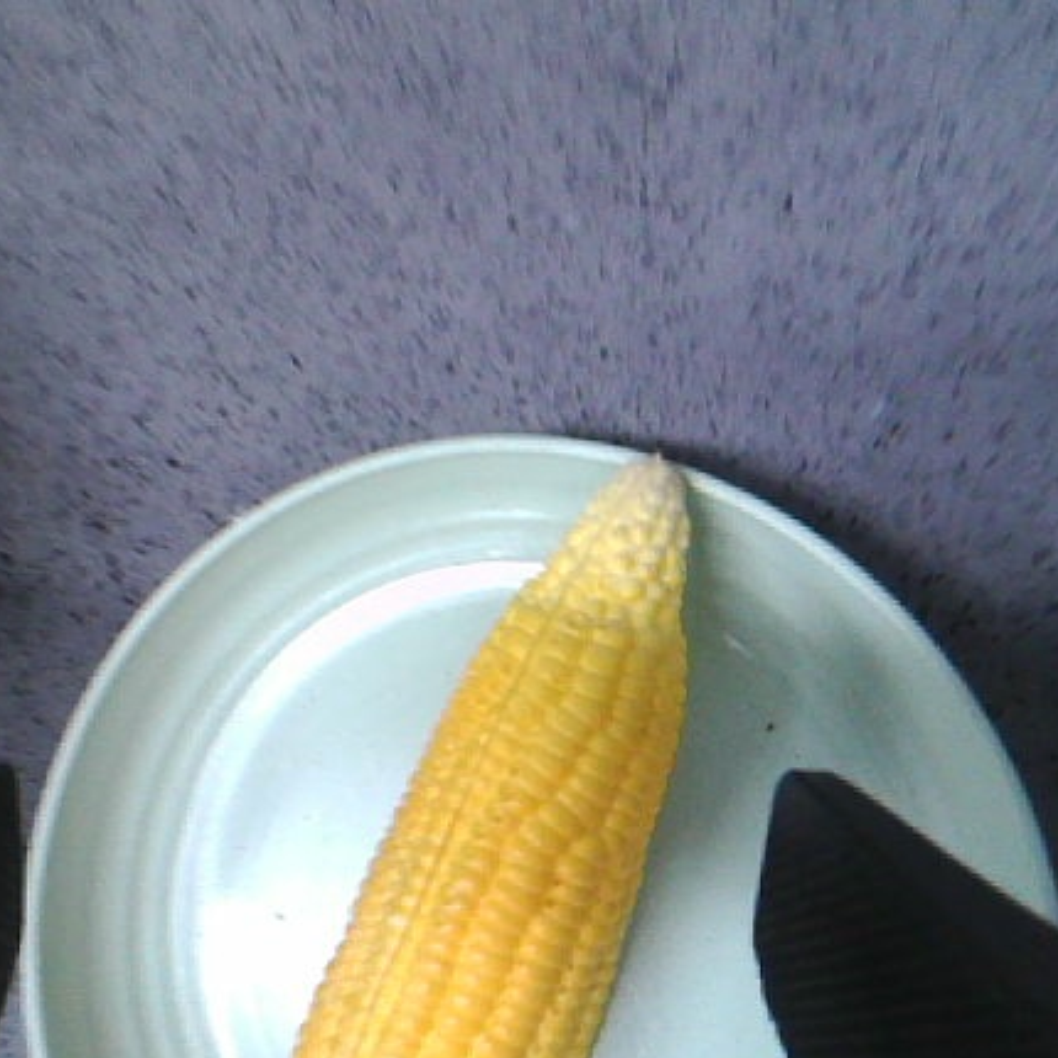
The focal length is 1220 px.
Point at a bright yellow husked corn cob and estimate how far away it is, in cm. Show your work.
Location: (446, 1034)
Endpoints: (403, 800), (635, 891)
Apparent size = sqrt((635 - 403)**2 + (891 - 800)**2) = 249 px
Actual size ~ 4.4 cm
Depth = focal length * actual size / apparent size = 1220 * 4.4 / 249 = 21.6 cm
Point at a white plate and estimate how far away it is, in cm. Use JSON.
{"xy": [244, 739], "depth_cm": 27.0}
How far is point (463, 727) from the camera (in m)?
0.225
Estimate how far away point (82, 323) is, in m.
0.312
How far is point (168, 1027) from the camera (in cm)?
26.6
